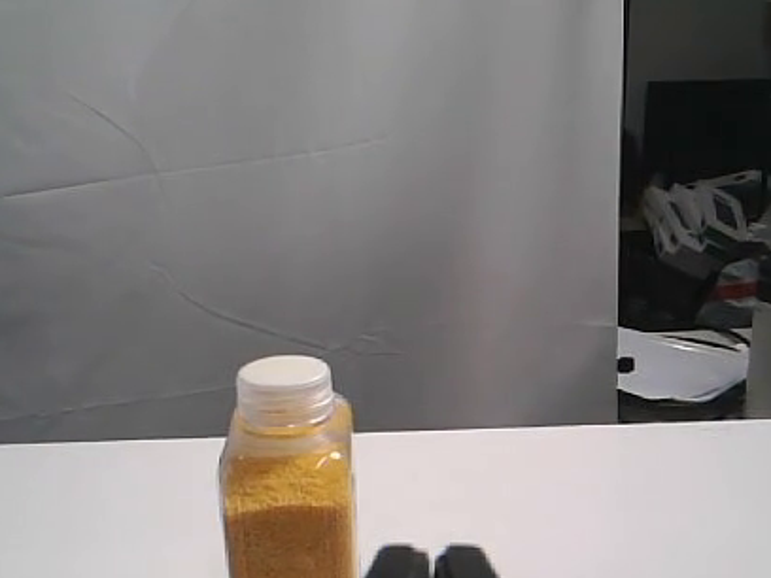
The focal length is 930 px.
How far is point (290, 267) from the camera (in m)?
0.98
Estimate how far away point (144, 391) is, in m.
1.05
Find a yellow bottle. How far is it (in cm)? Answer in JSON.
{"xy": [288, 456], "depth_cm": 38.6}
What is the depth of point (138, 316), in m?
1.01
